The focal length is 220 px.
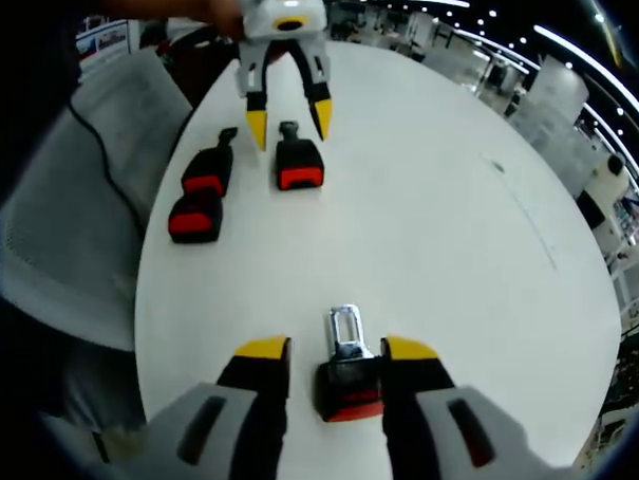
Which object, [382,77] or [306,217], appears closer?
[306,217]

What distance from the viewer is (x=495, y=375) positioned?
14.3 centimetres

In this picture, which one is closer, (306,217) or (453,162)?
(306,217)

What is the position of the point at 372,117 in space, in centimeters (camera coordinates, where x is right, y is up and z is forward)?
(9.6, 22.6, 36.1)

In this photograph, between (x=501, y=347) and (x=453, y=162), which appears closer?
(x=501, y=347)

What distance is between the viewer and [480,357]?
154 mm

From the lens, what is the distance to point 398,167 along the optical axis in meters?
0.283

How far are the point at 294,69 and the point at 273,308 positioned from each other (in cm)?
66.4

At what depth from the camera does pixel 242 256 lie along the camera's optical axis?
0.191m

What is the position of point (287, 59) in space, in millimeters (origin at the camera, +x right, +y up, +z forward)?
(-119, 645, 604)

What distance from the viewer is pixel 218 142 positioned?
28.2cm

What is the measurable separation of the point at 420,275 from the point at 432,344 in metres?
0.067

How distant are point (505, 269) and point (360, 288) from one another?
0.672 ft

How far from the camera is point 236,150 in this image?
27.2 cm

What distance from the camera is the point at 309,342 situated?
0.159 m

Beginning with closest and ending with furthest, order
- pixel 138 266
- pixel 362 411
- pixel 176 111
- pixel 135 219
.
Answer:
1. pixel 362 411
2. pixel 138 266
3. pixel 135 219
4. pixel 176 111

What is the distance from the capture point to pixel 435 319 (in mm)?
175

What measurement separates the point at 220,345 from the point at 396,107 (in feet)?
1.724

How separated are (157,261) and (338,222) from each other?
187 millimetres

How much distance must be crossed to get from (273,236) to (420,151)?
0.898 feet

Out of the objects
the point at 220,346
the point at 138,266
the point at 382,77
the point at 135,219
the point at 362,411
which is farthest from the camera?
the point at 382,77

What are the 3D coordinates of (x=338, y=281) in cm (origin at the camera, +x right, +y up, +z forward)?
(1.6, -3.6, 18.8)

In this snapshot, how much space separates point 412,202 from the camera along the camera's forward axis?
24.9 centimetres
